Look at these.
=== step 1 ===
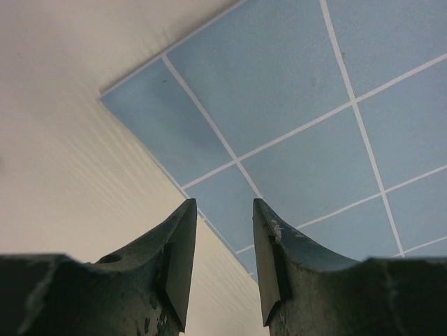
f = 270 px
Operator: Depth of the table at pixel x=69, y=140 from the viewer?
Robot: 0.173 meters
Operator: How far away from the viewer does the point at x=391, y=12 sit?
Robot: 0.139 meters
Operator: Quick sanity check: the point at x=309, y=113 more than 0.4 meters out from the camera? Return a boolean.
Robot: false
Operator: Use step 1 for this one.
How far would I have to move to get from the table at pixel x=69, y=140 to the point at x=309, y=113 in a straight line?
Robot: 0.152 meters
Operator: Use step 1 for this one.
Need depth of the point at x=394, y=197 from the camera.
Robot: 0.209 meters
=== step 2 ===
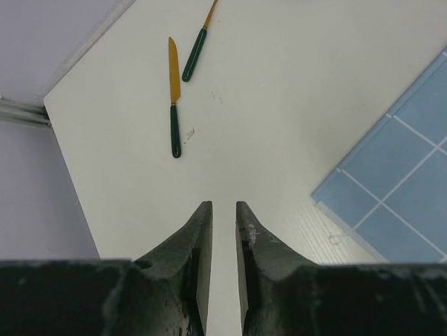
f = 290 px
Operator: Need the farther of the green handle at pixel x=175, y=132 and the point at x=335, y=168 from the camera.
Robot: the green handle at pixel x=175, y=132
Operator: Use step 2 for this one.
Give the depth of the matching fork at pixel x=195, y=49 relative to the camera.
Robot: 0.435 meters
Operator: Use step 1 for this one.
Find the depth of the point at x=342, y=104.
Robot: 0.166 meters
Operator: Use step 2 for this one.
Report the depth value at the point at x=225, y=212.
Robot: 0.410 meters
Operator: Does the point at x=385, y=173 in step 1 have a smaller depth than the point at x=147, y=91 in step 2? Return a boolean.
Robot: true
